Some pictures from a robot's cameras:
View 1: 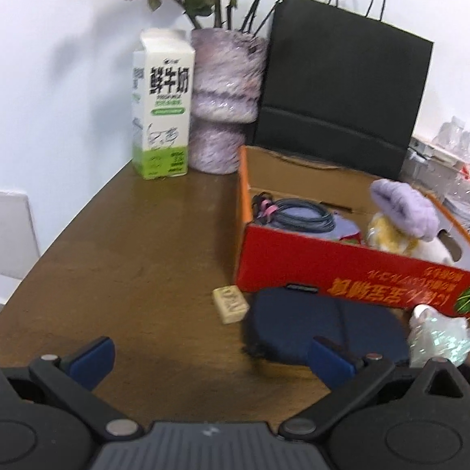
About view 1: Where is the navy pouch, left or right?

right

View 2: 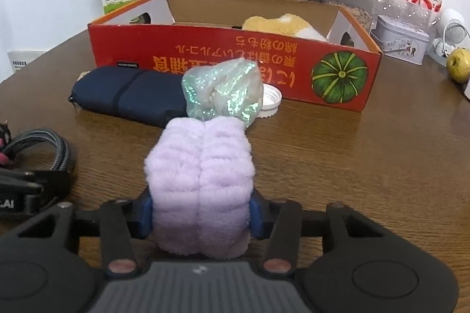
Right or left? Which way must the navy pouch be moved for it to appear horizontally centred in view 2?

right

